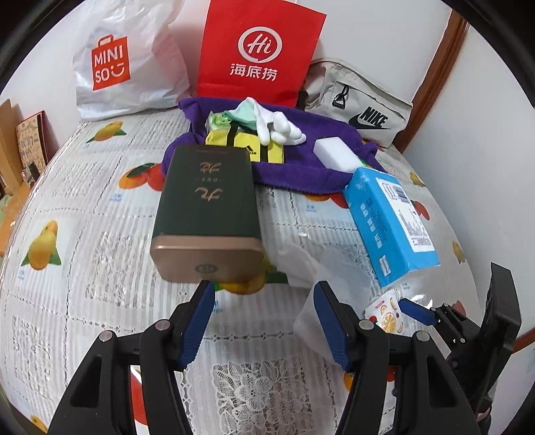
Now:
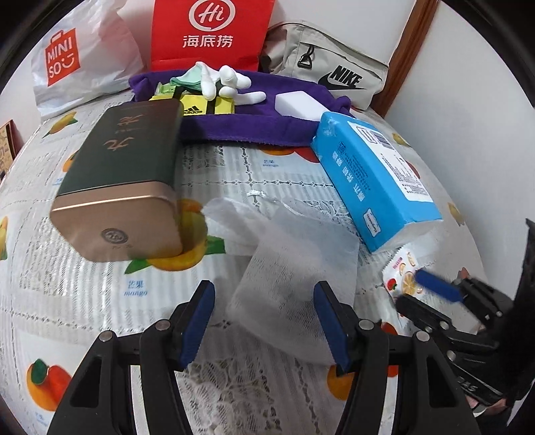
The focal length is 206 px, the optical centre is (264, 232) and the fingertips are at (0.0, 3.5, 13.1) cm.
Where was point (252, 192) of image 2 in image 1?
[299, 234]
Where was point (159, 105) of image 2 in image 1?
[232, 154]
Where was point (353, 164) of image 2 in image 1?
[376, 218]
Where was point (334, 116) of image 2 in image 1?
[366, 172]
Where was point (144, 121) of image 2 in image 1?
[226, 173]
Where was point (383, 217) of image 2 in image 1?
[393, 263]
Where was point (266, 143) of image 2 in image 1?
[310, 192]
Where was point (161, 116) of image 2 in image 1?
[239, 170]
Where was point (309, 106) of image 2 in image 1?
[344, 155]
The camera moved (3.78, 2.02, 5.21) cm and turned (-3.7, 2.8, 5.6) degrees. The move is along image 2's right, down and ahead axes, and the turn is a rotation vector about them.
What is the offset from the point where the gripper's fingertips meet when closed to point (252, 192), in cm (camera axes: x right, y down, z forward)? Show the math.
In image 1: (299, 234)
Lens distortion: small
Without the rotation = (299, 234) rotated by (3.7, -2.8, -5.6) degrees = (288, 218)
Disparity in x = 288 − 252 = 36 px
Pixels from centre = 288 − 264 = 24 px
Depth = (focal length × move right − pixels from centre × move ahead) ÷ disparity = (206 × 3.78 − 24 × 5.21) ÷ 36 = (778.68 − 125.04) ÷ 36 = 653.64 ÷ 36 = 18.2 cm
Right of the camera = (x − centre x) × depth ÷ focal length = (252 − 264) × 18.2 ÷ 206 = -1.1 cm
Down from the camera = (y − centre y) × depth ÷ focal length = (192 − 232) × 18.2 ÷ 206 = -3.5 cm
Offset = (right, down, depth) − fingertips = (-1.1, -3.5, 18.2) − (0.0, 3.5, 13.1) = (-1.1, -7.0, 5.1) cm
Between the fingers? no
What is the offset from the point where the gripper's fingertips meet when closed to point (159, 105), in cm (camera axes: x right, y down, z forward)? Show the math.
In image 1: (232, 154)
Lens distortion: too large to triangulate
Depth by eye ≈ 12.7 cm
Right of the camera ≈ -8.5 cm
Down from the camera ≈ -10.3 cm
Offset = (right, down, depth) − fingertips = (-8.5, -10.3, 12.7) − (0.0, 3.5, 13.1) = (-8.5, -13.8, -0.4) cm
Between the fingers? no
